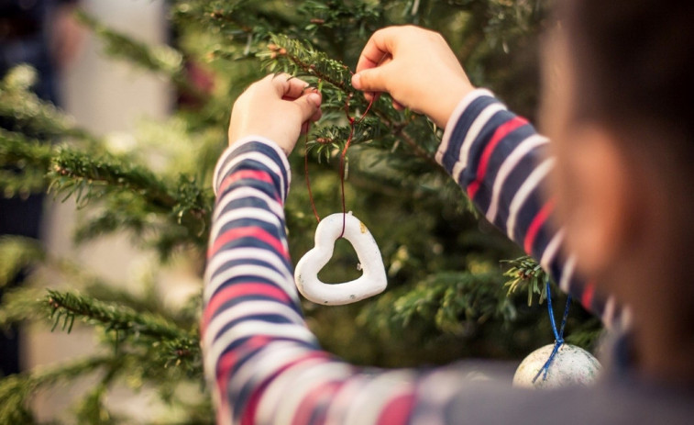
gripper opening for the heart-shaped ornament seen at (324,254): 2.6 in.
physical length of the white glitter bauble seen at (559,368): 2.2 in.
